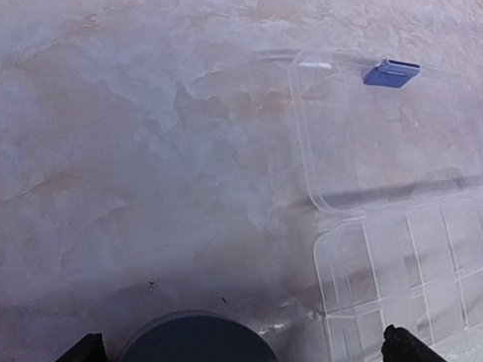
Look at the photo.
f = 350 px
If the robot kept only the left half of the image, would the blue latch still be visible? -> no
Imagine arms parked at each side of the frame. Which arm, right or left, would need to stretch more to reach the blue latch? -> left
